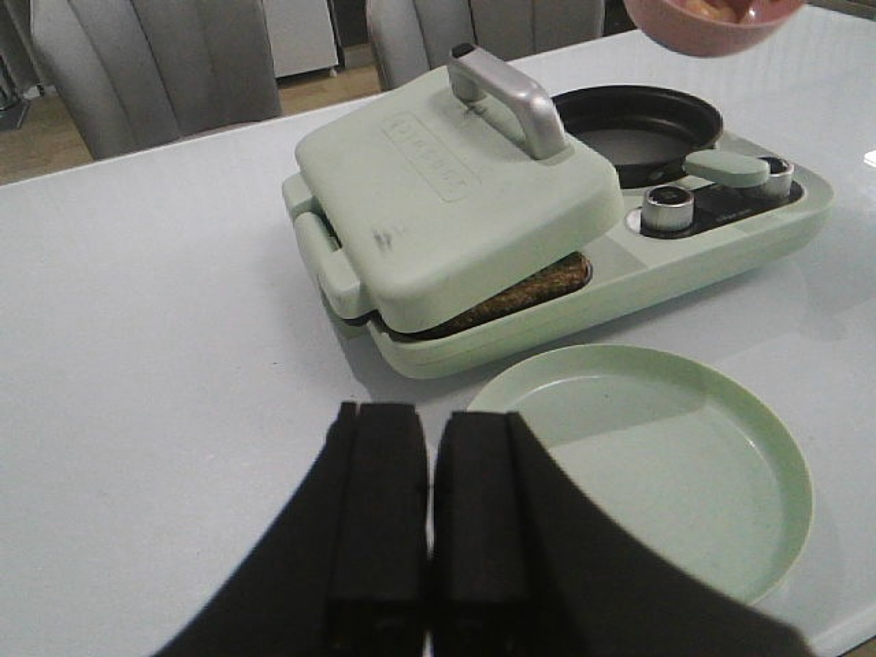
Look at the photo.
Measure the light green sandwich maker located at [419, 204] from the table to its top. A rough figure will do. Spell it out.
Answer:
One hundred sixty-three millimetres
